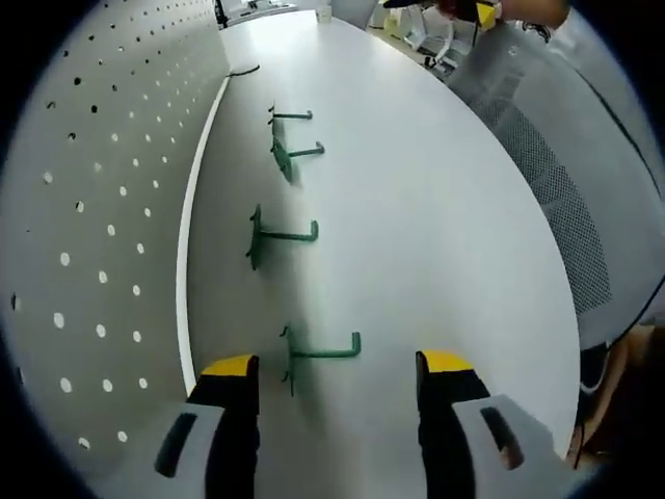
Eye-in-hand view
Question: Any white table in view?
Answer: Yes.

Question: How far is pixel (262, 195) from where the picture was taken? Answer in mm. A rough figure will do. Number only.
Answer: 162

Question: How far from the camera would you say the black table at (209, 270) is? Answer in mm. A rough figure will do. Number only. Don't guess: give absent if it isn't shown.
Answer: absent

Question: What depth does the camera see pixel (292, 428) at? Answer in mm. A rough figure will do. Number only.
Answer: 104

